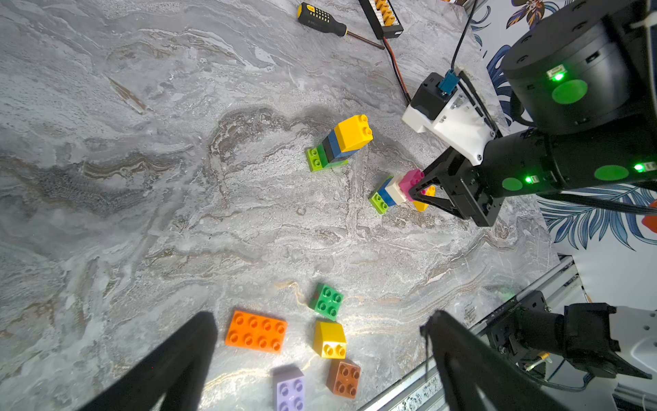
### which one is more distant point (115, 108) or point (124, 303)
Point (115, 108)

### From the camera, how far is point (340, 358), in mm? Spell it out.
Two hundred seventy-three millimetres

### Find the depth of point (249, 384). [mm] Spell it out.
Two hundred fifty-two millimetres

